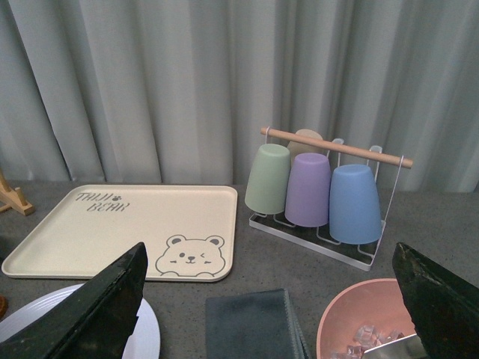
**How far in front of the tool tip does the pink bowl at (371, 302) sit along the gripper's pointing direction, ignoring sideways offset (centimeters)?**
About 15.0 cm.

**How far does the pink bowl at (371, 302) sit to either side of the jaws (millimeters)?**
143 mm to the right.

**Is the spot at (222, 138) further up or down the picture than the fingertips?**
Up.

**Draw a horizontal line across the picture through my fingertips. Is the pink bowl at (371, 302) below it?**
Yes.

